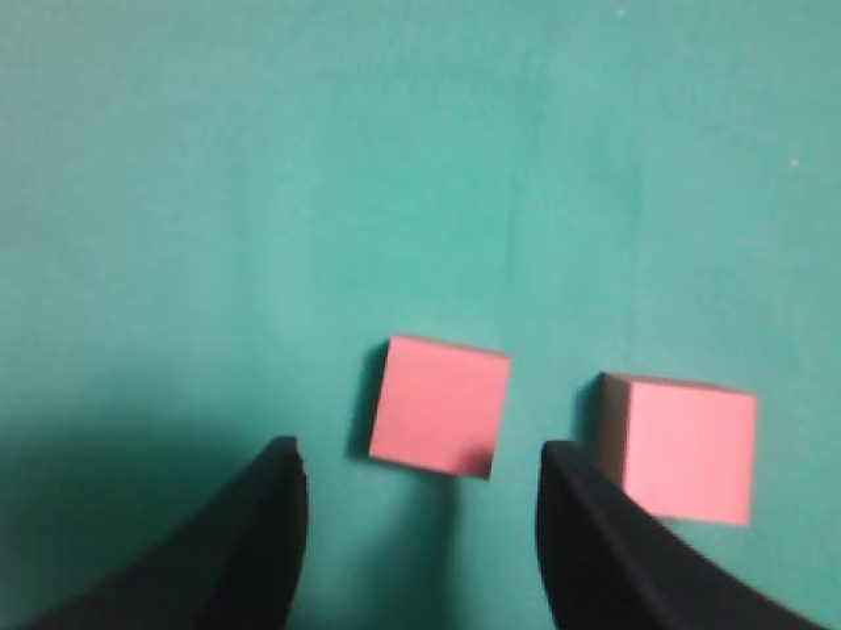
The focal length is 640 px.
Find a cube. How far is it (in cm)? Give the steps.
Position in the image: (676, 440)
Edge pixels: (668, 515), (683, 381)
Span in the image = √((683 - 668)² + (515 - 381)²) = 135 px
Physical span ≈ 3.2 cm
Distance from the camera = focal length · physical span / span in the image = 640 · 3.2 / 135 = 15.2 cm
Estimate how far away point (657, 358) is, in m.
0.187
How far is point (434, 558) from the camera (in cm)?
18.7
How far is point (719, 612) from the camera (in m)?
0.068
